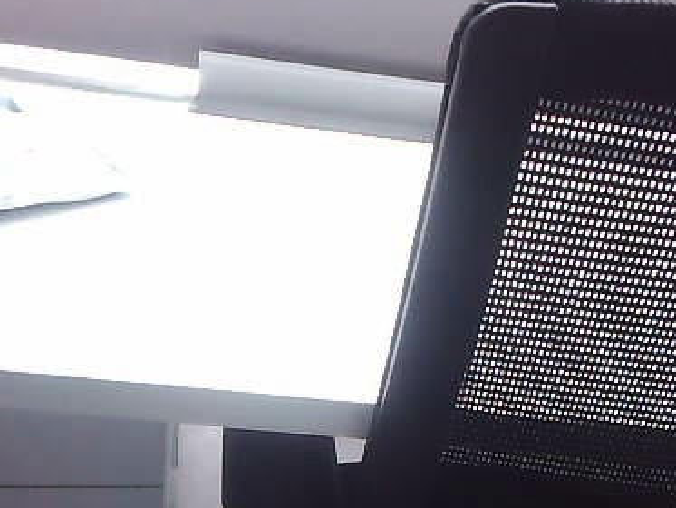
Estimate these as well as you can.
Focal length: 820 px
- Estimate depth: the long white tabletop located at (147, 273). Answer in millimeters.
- 593mm
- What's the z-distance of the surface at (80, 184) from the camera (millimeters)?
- 702mm
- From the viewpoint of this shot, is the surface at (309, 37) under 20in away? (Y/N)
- N
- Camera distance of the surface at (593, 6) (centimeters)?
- 28.9cm
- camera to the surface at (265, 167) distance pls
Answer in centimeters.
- 86.1cm
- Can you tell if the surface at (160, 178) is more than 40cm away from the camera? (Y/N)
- Y
